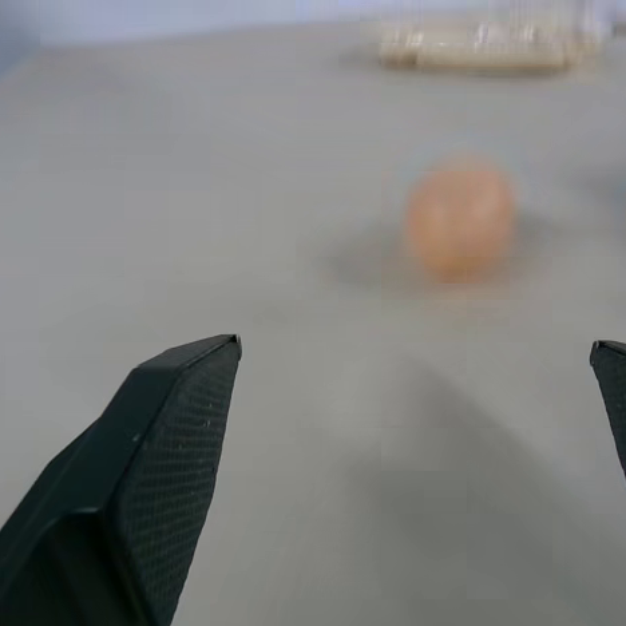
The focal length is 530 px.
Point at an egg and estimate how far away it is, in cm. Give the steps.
Location: (459, 220)
Opposite edges: (404, 219), (514, 219)
Size in pixels = 514 - 404 = 110 px
Actual size ≈ 3.9 cm
Distance from the camera = focal length · actual size / size in pixels = 530 · 3.9 / 110 = 18.8 cm
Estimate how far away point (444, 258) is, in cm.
18.7
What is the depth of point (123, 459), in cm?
6.0
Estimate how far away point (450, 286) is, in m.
0.203
